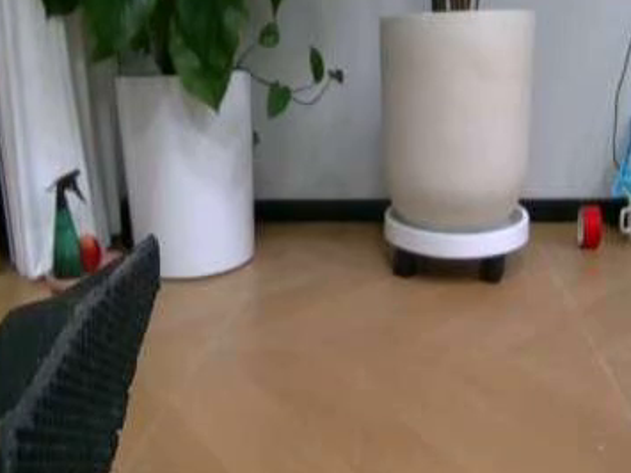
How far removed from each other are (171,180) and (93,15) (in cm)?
36.3

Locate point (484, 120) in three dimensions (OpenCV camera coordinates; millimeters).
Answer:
(405, -208, 1366)

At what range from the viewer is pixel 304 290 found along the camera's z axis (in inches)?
58.85

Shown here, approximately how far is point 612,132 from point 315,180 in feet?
3.216

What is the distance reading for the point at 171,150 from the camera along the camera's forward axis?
1528 mm

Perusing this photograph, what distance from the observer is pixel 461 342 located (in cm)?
119.4

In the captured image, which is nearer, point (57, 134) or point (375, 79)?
point (57, 134)

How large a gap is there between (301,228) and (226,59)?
0.653 m

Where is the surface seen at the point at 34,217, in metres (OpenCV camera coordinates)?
(-0.774, -0.038, 1.633)

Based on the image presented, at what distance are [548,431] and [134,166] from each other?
3.803 ft

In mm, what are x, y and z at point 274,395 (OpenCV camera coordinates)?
(-73, 219, 1062)

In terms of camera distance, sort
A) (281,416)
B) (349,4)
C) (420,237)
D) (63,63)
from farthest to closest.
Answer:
(349,4)
(63,63)
(420,237)
(281,416)

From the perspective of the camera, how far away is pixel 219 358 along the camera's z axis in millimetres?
1205

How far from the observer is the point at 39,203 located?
1631 millimetres

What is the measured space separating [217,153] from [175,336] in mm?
431

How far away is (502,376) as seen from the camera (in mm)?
1070

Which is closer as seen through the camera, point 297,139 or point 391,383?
point 391,383

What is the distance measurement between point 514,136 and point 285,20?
878 mm

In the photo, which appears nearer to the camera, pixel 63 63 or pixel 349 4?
pixel 63 63

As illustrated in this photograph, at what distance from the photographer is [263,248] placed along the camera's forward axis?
1.806 metres

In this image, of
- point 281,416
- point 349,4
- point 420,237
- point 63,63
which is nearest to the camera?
point 281,416

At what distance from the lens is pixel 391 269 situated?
5.237ft

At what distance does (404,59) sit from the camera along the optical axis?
1.413 metres
